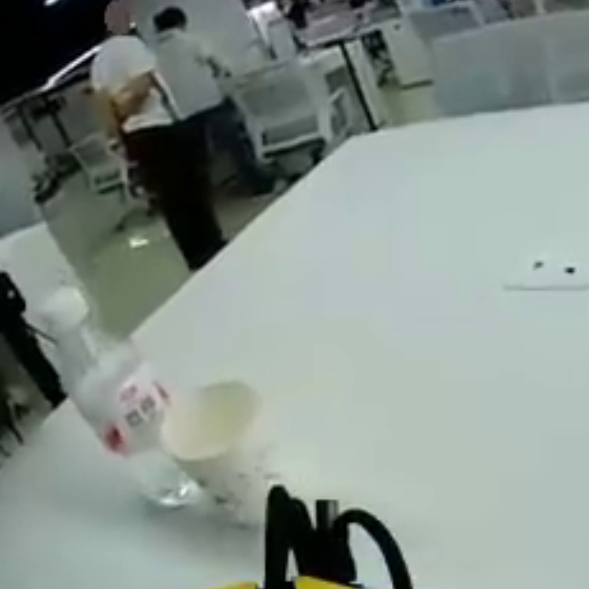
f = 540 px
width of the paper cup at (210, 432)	5.0 cm.
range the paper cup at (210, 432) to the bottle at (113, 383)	7.1 cm.
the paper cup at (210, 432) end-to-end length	8.1 cm.
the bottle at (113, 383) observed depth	33.8 cm.
